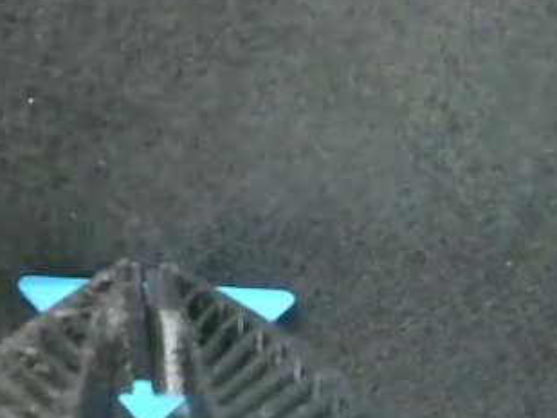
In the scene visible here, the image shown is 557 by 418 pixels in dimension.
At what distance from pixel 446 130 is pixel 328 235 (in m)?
0.030

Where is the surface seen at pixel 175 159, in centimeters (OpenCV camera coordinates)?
(-1.9, -0.9, 14.8)

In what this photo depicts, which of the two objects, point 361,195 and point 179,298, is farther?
point 361,195

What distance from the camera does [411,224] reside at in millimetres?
156

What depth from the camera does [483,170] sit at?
158 mm

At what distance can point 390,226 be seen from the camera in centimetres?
15.6

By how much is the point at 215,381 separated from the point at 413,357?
0.204ft

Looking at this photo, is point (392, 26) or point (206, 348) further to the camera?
point (392, 26)

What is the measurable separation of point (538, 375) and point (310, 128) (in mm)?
64

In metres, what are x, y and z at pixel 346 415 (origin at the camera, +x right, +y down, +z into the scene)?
(0.008, 0.024, 0.099)

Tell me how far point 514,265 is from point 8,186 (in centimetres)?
9.5

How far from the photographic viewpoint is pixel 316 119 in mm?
152

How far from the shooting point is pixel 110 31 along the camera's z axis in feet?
0.477

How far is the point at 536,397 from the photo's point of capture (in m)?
0.162

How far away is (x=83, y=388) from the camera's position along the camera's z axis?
10.1cm

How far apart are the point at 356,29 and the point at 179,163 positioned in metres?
0.041

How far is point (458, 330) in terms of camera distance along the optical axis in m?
0.159

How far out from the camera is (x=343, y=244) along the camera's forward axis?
154 millimetres

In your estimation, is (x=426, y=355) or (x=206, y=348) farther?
(x=426, y=355)

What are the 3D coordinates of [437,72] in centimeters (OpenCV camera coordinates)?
(3.0, -2.6, 15.6)
